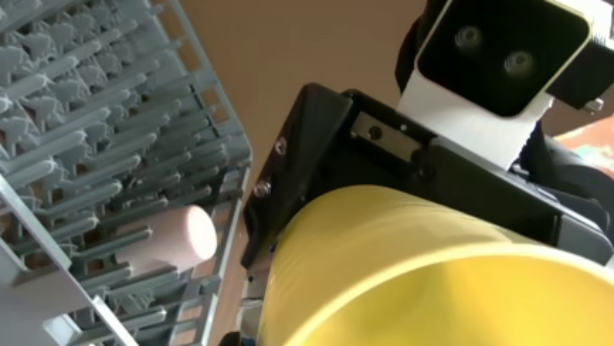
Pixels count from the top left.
For the log: distance between the spot at (74, 53) and the spot at (31, 251)? Give it in centimeters. Number only.
25.4
what is distance of the spot at (74, 53) to the camera
Give it in centimeters. Number only.
45.6
Depth reading at the spot at (433, 332)? Give it in centimeters. Number only.
14.2
Depth to the spot at (342, 175), please. Give it in centimeters. Number only.
17.7
